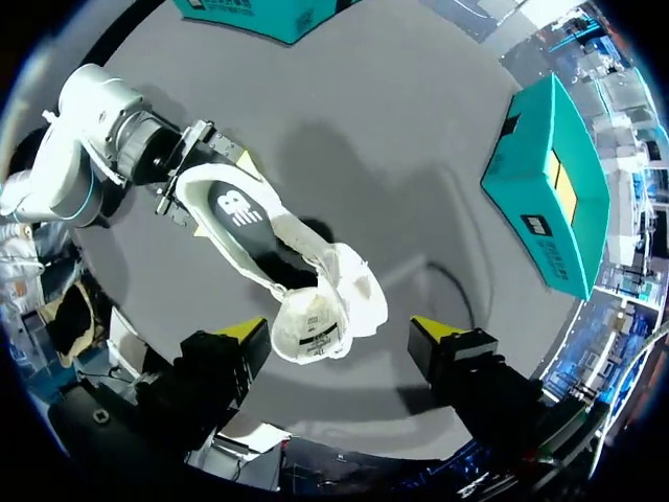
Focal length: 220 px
The point at (290,407) has a depth from the camera of 324 millimeters.
The distance separating the point at (356,185) and the point at (229,275) is roughly 223 millimeters.
In camera coordinates, the point at (490,174) has a depth of 298 millimeters.
The point at (227,74) has a depth from the camera of 258 millimeters.
As the crow flies, the point at (290,407) to the point at (226,117) is 510 millimeters.
The photo places the point at (226,117) at a depth of 268 millimeters.
